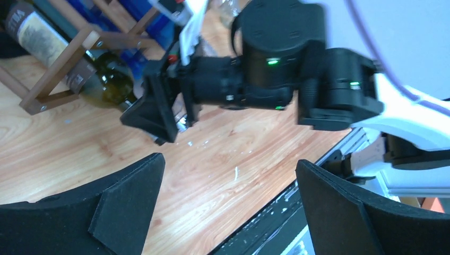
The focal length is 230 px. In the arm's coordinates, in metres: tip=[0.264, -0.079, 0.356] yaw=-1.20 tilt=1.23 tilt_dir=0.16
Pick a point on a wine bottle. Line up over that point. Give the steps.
Wine bottle: at (98, 78)
Where the gripper would land: (138, 183)
Offset right in the picture ≈ -0.089 m
Offset up in the picture ≈ 0.112 m
Picture right, in the arm's axes = (cos(yaw), sin(yaw)) = (cos(-1.20), sin(-1.20)) = (0.362, -0.932)
Picture up, in the arm's axes = (-sin(yaw), cos(yaw)) = (0.932, 0.362)
Move = offset right × picture right + offset up × picture up = -0.089 × (0.362, -0.932) + 0.112 × (0.932, 0.362) = (0.072, 0.123) m
Target = tip + move = (0.264, -0.079) + (0.072, 0.123) = (0.336, 0.044) m
Length of the move = √(0.072² + 0.123²) = 0.143 m
Lined up to begin with (within 0.02 m)? 0.143 ≥ 0.02, so no
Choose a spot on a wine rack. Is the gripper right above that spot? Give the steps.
Wine rack: at (93, 38)
Where the gripper would land: (138, 183)
Offset right in the picture ≈ -0.099 m
Offset up in the picture ≈ 0.126 m
Picture right, in the arm's axes = (cos(yaw), sin(yaw)) = (cos(-1.20), sin(-1.20)) = (0.362, -0.932)
Picture up, in the arm's axes = (-sin(yaw), cos(yaw)) = (0.932, 0.362)
Move = offset right × picture right + offset up × picture up = -0.099 × (0.362, -0.932) + 0.126 × (0.932, 0.362) = (0.082, 0.138) m
Target = tip + move = (0.264, -0.079) + (0.082, 0.138) = (0.346, 0.059) m
Length of the move = √(0.082² + 0.138²) = 0.161 m
Lined up (within 0.02 m)? 0.161 ≥ 0.02, so no
